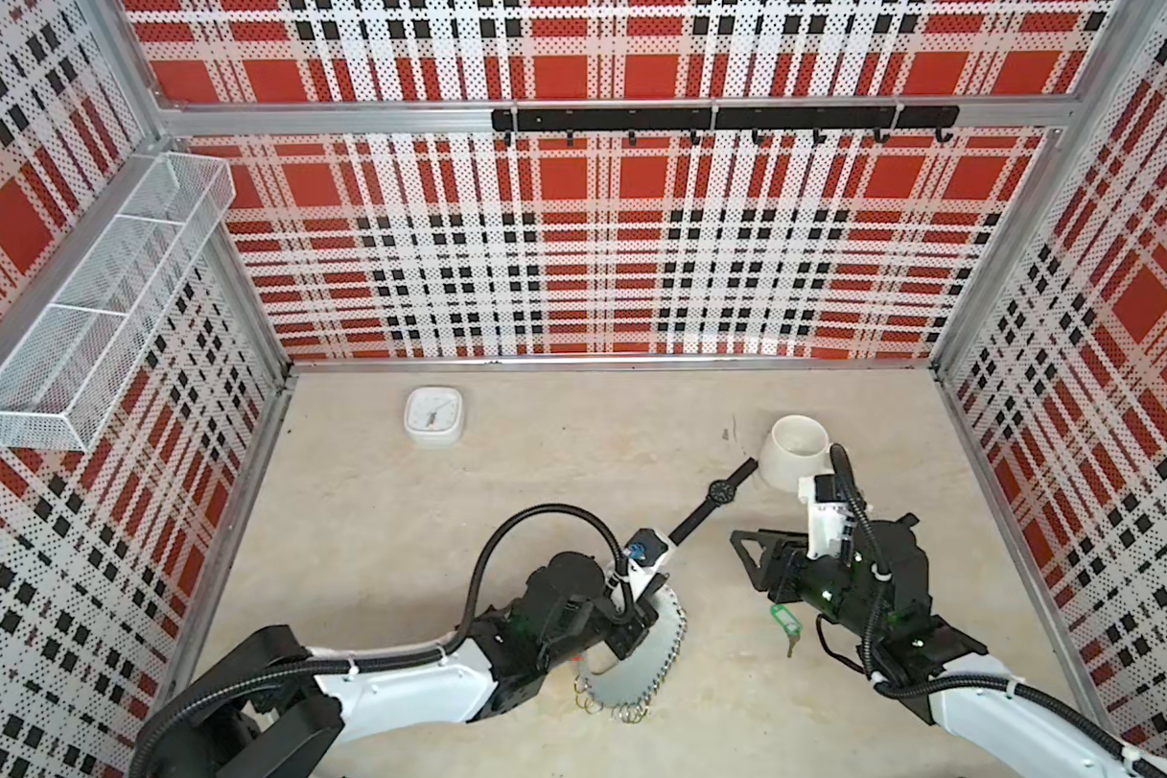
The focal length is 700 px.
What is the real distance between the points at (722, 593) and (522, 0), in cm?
78.9
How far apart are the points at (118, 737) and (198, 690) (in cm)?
53.3
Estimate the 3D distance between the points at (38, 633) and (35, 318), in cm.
32.7
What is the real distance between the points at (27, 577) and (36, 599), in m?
0.03
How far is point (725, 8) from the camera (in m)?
0.84
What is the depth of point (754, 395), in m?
1.20
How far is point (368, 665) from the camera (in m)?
0.52
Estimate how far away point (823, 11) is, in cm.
84.4
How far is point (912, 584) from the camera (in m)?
0.64
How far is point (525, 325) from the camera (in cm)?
126.0
